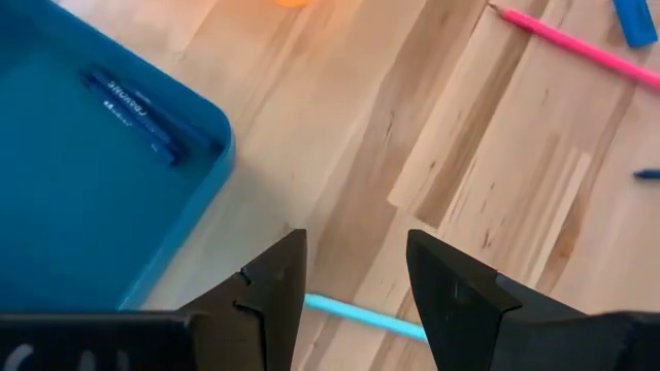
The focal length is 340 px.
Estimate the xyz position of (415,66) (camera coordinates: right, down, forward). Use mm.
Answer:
(64, -94, 256)

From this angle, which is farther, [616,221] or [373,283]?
[616,221]

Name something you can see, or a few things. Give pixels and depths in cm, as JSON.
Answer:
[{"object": "light blue stick", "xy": [360, 316], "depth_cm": 23.5}, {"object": "blue pen", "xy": [144, 108], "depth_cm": 22.8}]

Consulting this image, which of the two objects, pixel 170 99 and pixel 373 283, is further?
pixel 373 283

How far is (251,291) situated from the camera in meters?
0.066

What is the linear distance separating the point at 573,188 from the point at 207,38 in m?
0.303

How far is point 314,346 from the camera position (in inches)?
9.17

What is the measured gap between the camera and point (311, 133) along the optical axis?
0.800 ft

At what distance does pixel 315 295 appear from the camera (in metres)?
0.235

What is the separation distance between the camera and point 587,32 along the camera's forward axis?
275mm

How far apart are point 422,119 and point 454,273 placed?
0.646ft

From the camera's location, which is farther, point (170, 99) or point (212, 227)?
point (212, 227)

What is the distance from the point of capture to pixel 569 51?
0.891 ft

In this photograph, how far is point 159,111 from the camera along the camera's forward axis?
22.8cm

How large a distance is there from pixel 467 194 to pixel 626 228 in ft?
0.450

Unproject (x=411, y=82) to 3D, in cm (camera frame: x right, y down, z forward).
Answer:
(6.1, -8.1, 25.5)

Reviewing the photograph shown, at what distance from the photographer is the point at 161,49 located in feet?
0.775

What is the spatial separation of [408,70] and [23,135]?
273 mm
